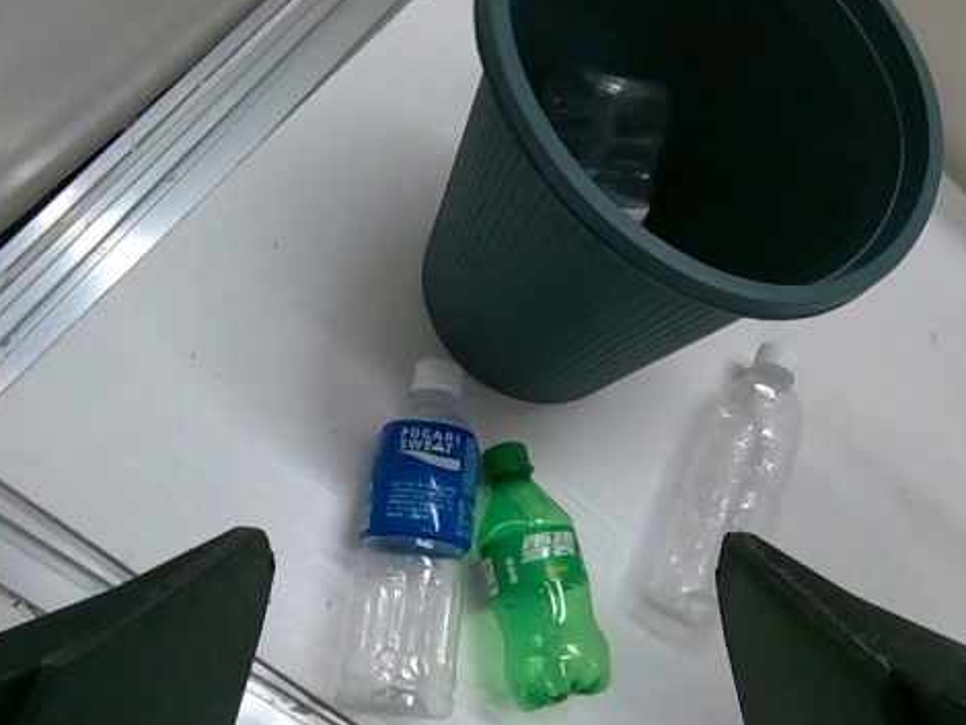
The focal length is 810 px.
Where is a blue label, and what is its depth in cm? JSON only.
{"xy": [426, 461], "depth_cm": 45.7}
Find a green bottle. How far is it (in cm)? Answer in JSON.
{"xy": [541, 602], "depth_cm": 46.8}
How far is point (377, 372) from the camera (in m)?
0.518
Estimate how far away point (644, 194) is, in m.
0.449
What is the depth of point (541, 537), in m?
0.476
